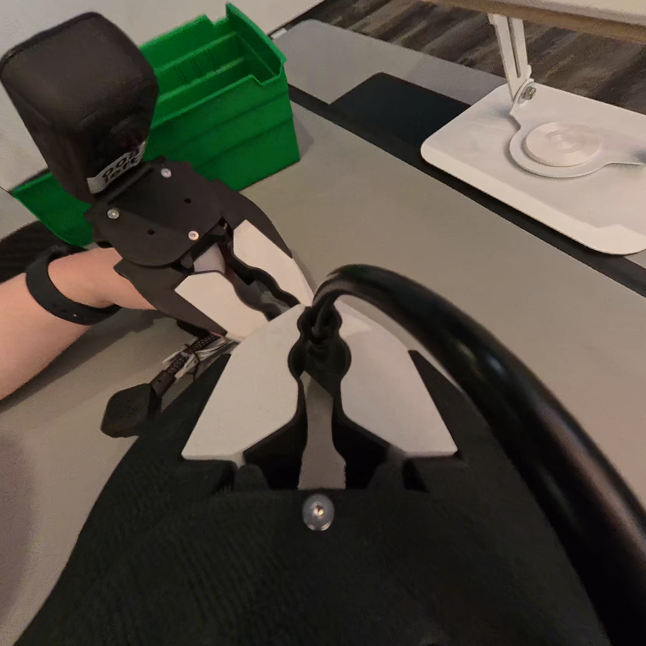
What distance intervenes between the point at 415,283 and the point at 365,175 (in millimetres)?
297

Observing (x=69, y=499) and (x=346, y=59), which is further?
(x=346, y=59)

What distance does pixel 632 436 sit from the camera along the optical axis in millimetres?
169

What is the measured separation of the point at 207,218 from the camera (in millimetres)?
173

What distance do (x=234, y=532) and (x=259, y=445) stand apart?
0.064 ft

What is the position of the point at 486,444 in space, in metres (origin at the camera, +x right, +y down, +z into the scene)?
(0.040, 0.030, 0.066)

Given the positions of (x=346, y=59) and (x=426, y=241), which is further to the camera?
(x=346, y=59)

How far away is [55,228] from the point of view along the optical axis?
28.6 cm

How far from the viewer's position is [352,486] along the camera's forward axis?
18.7 cm

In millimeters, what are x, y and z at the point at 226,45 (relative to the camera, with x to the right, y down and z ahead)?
(-131, -378, 370)

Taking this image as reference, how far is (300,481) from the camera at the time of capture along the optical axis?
0.195m

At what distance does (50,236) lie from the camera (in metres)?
0.355

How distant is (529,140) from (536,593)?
36.4 cm

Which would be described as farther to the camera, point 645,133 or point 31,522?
point 645,133

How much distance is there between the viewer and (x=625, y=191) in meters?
0.236

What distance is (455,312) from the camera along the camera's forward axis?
0.062 m

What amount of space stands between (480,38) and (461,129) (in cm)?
222.9

